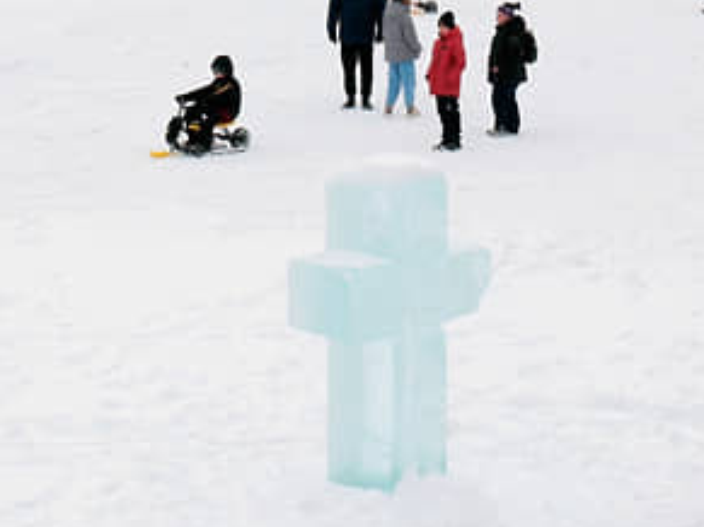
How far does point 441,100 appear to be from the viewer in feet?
59.6

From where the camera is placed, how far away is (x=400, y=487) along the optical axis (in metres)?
9.85

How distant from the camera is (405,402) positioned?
32.2ft

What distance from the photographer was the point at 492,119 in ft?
66.2

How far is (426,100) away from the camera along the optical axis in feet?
70.3

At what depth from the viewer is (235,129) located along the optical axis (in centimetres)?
1883

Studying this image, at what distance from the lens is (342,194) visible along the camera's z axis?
9.59 metres

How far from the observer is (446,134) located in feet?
60.2
